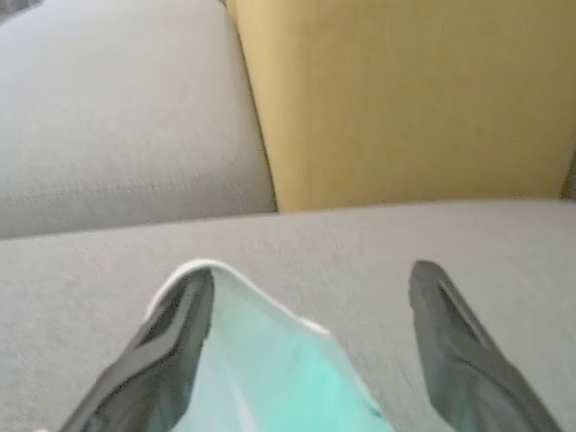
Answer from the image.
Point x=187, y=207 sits 20 in from the camera.
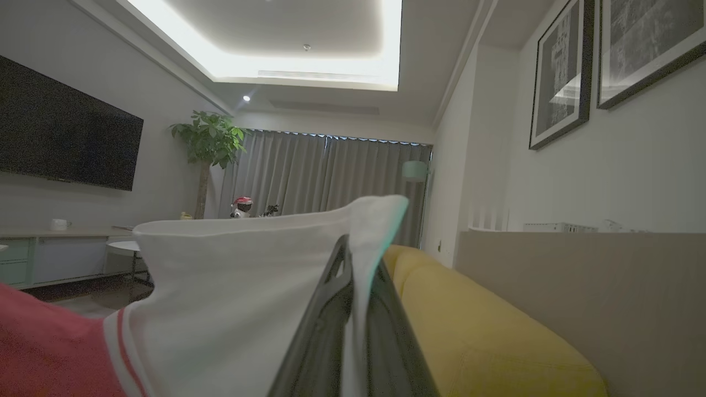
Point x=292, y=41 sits 106 in from the camera.
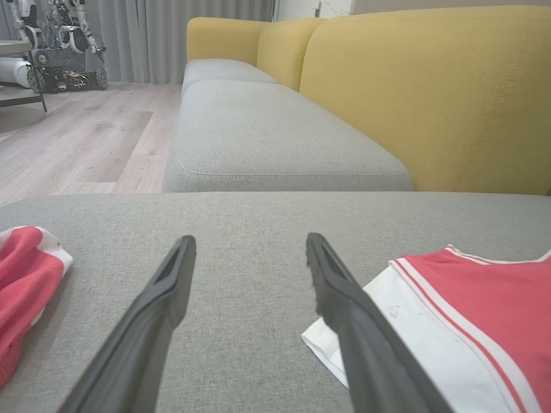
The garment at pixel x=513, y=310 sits 9 in from the camera.
